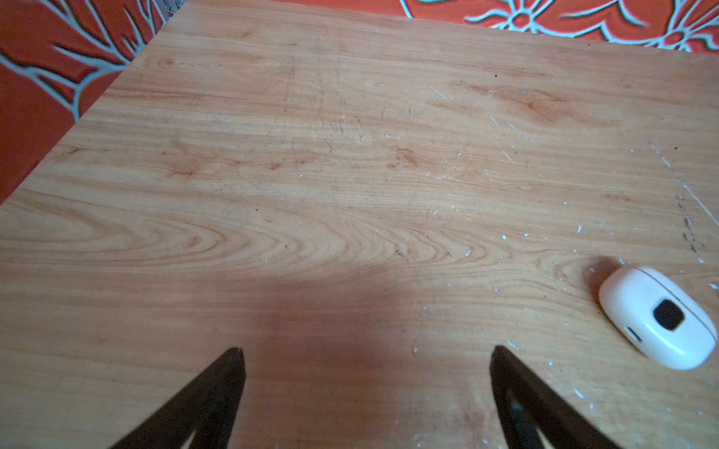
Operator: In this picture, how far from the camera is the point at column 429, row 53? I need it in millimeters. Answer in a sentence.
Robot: The point at column 429, row 53 is at a depth of 313 mm.
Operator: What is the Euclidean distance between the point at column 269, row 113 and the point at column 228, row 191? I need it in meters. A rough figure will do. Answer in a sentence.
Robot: Between the point at column 269, row 113 and the point at column 228, row 191, the distance is 0.09 m.
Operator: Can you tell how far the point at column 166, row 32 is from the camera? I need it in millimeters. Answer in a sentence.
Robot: The point at column 166, row 32 lies at roughly 297 mm from the camera.
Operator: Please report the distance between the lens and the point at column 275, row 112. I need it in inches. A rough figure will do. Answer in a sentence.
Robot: Along the camera's viewing axis, the point at column 275, row 112 is 10 in out.
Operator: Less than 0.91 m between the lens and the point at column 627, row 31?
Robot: yes
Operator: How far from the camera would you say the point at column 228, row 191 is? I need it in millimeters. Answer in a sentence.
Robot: The point at column 228, row 191 lies at roughly 196 mm from the camera.
